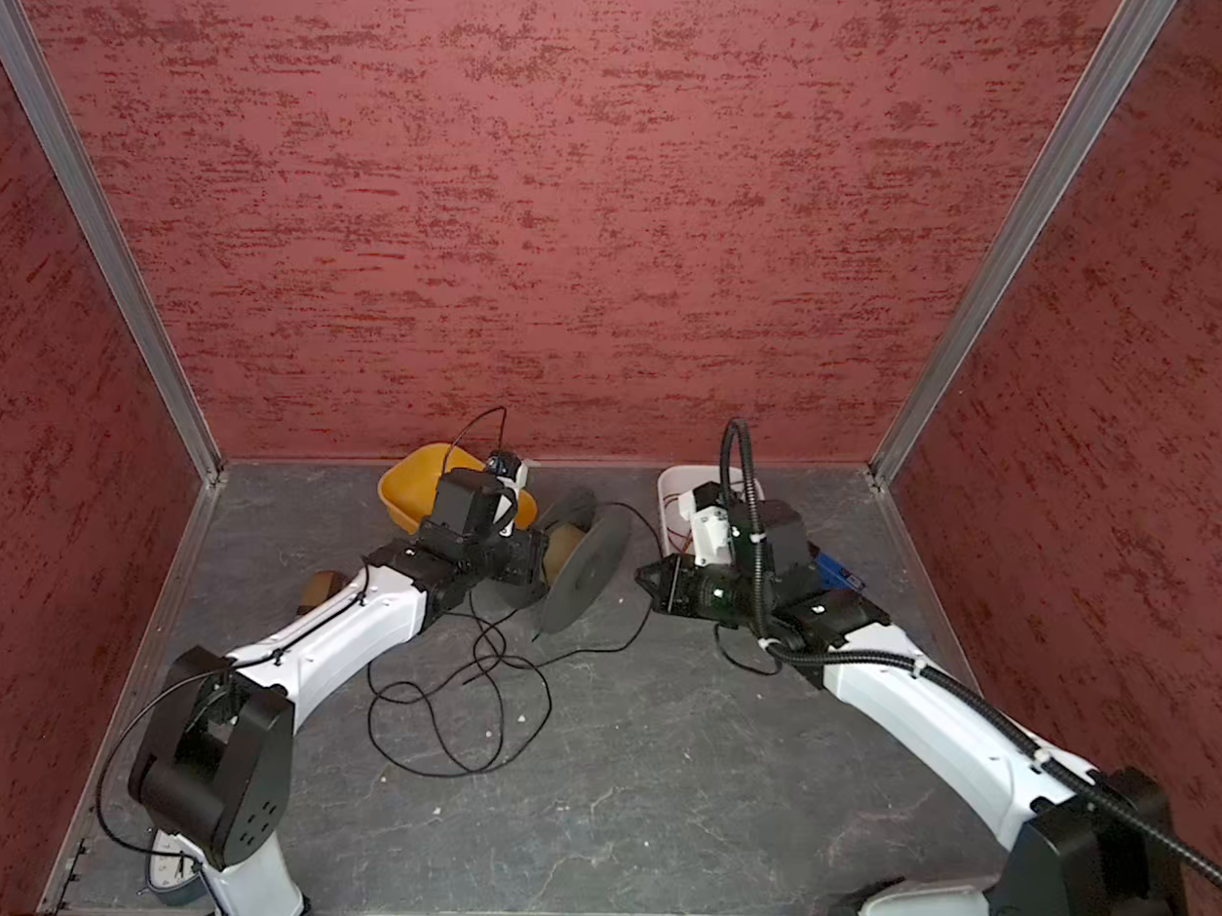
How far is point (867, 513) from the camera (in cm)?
118.6
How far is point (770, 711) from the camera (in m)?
0.97
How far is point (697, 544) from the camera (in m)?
0.75
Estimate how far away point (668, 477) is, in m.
1.14
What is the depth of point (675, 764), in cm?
90.7
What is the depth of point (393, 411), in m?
1.19
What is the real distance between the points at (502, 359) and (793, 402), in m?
0.49
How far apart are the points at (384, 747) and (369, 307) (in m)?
0.62
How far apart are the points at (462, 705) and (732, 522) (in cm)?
47.6
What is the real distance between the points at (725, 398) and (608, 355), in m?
0.22
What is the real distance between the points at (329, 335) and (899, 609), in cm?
95.7
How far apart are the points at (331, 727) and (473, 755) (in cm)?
19.3
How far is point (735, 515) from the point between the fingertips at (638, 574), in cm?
19.4
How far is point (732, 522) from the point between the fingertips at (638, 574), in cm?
19.7
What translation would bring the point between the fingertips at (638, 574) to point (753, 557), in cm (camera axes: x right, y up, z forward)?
6.8, 2.7, -20.5
